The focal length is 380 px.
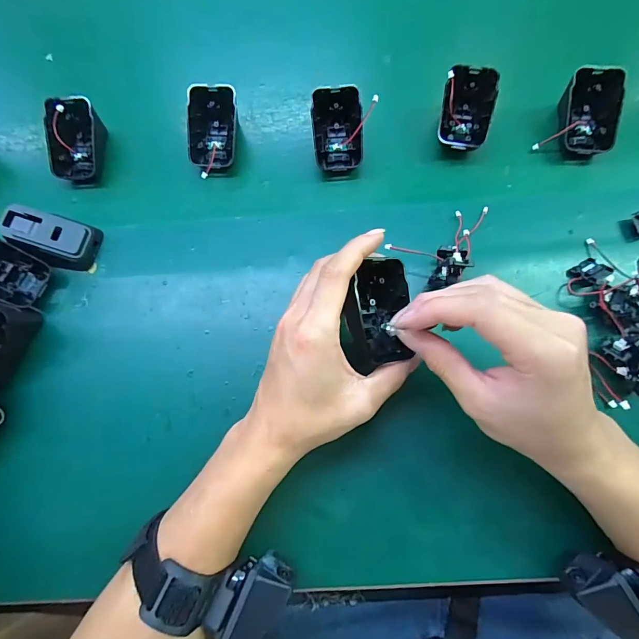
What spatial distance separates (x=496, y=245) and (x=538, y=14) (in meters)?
0.910

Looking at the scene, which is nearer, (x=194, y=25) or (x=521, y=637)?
(x=521, y=637)

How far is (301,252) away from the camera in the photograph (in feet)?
1.097

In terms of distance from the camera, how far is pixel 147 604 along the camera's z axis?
0.713 ft

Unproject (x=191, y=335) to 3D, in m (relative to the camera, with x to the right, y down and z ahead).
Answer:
(-0.108, 0.014, 0.317)

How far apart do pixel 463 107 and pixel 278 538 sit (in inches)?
15.64

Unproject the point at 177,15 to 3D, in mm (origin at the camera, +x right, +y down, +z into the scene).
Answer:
(-285, -611, 761)

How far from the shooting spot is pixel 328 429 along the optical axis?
231 mm

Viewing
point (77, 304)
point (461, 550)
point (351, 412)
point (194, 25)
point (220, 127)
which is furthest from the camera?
point (194, 25)

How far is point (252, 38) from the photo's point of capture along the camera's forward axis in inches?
33.13

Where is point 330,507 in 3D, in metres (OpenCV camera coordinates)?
(0.008, 0.138, 0.277)

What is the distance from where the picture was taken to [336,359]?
0.226 metres

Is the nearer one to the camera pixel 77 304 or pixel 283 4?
pixel 77 304

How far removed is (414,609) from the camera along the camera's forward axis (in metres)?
0.352

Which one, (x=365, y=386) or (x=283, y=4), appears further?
(x=283, y=4)

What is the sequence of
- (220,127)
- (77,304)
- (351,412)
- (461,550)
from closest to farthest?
1. (351,412)
2. (461,550)
3. (77,304)
4. (220,127)

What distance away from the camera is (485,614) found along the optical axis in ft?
1.133

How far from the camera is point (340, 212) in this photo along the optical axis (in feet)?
1.154

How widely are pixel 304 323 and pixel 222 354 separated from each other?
11.9cm

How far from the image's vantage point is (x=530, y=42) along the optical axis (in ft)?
3.009

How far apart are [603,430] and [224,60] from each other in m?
0.972

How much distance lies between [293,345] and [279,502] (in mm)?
121

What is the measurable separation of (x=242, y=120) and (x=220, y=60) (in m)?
0.610
